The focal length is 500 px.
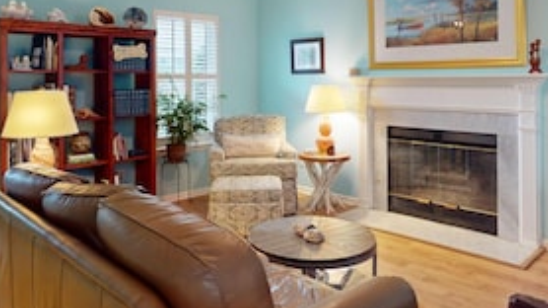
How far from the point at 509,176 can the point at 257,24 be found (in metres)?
3.36

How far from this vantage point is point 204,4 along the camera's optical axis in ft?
17.9

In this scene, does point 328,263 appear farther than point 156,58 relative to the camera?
No

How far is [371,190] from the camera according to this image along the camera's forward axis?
5026 millimetres

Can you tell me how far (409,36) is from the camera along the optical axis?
4533 millimetres

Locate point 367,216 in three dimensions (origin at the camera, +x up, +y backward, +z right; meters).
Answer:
(-0.55, -4.86, 0.88)

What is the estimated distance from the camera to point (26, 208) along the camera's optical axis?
2273mm

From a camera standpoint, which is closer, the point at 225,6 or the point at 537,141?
the point at 537,141

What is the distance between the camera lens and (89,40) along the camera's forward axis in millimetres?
4500

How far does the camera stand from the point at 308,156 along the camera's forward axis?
4813 millimetres

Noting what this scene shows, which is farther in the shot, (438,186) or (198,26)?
(198,26)

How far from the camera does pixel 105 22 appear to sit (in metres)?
4.39

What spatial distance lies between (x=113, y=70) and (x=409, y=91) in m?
2.71

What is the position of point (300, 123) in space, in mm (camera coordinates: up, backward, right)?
(376, -5662, 295)

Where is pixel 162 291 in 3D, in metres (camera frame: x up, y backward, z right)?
(-0.35, -1.40, -0.30)

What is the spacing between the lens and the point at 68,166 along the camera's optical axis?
4229 mm

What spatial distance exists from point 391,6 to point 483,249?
2250 mm

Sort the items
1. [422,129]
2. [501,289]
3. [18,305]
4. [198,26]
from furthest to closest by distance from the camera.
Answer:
[198,26] → [422,129] → [501,289] → [18,305]

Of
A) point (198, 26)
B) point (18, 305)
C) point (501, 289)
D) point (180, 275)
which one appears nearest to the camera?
point (180, 275)

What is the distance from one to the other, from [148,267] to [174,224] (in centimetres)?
13

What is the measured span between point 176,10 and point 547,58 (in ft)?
11.7

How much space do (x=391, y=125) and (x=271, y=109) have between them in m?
1.68

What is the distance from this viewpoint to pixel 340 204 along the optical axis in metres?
5.22
